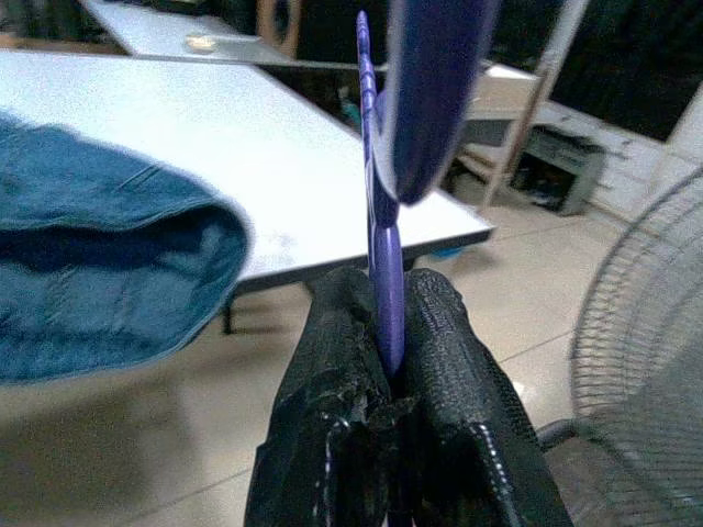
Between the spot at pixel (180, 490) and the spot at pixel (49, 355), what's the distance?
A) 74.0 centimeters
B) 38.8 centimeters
A) 74.0 centimeters
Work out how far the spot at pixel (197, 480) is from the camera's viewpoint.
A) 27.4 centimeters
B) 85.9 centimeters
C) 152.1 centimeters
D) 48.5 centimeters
B) 85.9 centimeters
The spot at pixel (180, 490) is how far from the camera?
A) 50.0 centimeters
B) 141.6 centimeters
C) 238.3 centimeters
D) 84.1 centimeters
D) 84.1 centimeters
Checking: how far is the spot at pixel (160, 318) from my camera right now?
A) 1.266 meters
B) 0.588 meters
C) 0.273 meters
C) 0.273 meters
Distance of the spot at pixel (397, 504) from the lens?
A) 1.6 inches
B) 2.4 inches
B) 2.4 inches
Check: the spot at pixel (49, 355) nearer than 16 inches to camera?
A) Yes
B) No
A) Yes
